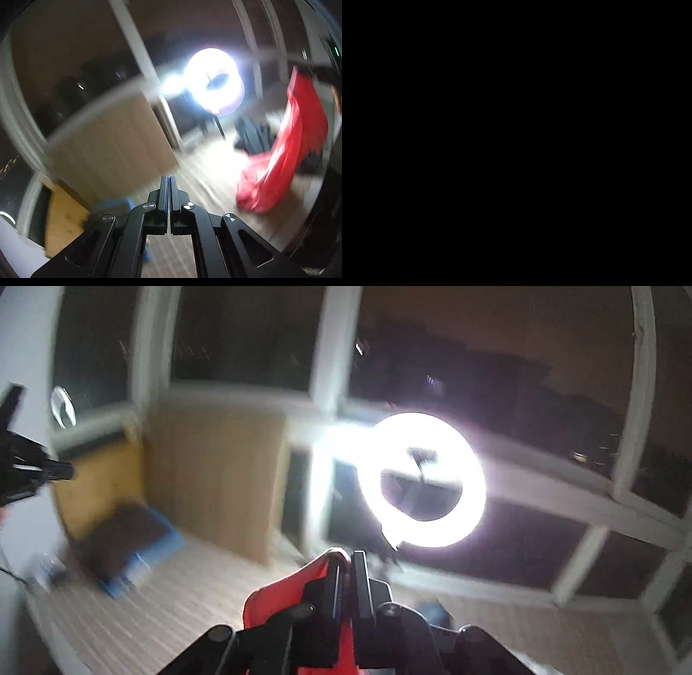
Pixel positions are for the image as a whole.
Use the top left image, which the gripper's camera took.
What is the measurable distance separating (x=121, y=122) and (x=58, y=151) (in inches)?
11.82

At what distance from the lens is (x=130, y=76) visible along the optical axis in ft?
1.469

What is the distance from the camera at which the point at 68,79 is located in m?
0.344

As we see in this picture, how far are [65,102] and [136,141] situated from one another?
34.5cm

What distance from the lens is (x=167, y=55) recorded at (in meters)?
0.487

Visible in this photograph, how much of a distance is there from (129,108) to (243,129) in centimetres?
52.4

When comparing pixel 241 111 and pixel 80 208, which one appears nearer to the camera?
pixel 80 208

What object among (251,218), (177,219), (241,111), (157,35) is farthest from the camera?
(241,111)

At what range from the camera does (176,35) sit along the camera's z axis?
453 mm

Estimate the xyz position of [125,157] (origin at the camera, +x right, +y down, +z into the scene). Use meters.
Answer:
(-0.175, 0.053, 0.500)

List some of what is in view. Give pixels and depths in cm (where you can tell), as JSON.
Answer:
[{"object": "red garment", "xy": [286, 149]}, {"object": "checked floor", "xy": [203, 171], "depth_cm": 55.8}]

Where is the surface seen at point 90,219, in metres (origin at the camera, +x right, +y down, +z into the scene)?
(-0.365, 0.350, 0.456)

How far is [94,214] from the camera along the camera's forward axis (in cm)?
47.8

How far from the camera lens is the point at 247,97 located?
0.854m

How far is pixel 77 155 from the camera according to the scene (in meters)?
0.417

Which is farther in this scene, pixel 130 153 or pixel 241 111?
pixel 241 111

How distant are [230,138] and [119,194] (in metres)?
0.610

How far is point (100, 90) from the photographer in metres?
0.426
